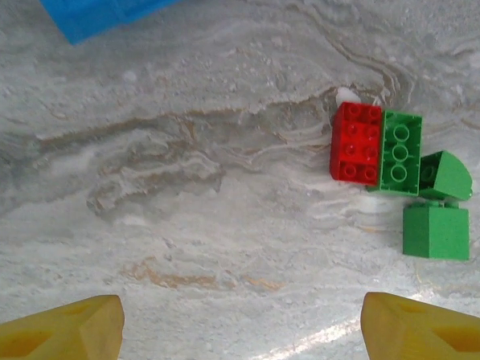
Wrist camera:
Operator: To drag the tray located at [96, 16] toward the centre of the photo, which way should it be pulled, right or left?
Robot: right
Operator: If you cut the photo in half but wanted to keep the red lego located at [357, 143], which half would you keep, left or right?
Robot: right
